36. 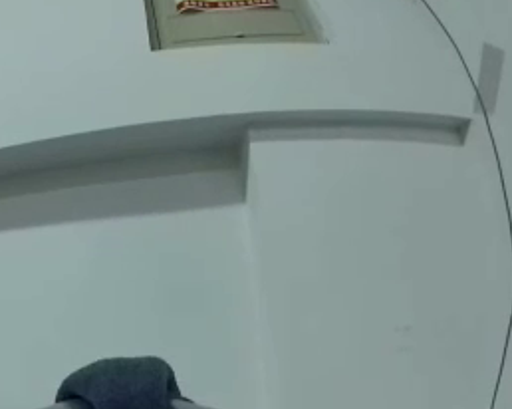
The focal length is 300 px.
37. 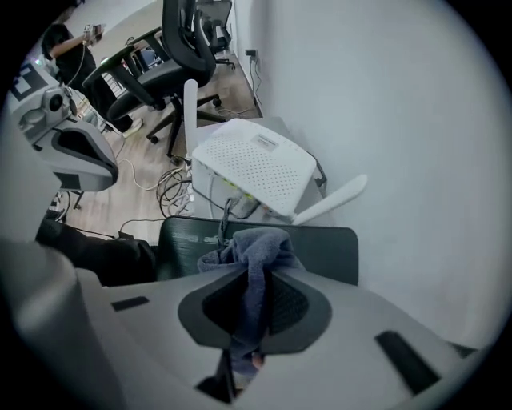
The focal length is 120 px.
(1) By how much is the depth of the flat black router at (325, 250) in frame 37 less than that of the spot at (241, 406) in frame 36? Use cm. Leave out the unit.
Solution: 50.3
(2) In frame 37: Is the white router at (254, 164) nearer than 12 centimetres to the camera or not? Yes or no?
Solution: No.
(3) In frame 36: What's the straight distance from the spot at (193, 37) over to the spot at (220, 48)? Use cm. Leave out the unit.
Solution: 11.4
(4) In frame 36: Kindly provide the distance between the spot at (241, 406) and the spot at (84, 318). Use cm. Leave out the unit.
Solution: 43.0
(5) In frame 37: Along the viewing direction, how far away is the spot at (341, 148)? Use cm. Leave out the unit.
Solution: 18.1
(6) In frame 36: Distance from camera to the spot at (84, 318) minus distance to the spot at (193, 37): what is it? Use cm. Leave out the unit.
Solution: -16.2
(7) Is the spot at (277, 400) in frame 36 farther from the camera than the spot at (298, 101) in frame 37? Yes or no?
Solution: Yes.
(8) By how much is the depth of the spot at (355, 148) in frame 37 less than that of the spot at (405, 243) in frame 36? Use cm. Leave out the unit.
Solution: 57.8
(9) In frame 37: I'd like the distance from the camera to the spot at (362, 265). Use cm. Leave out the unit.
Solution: 16.5
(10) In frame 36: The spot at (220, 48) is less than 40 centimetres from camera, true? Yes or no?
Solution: No.
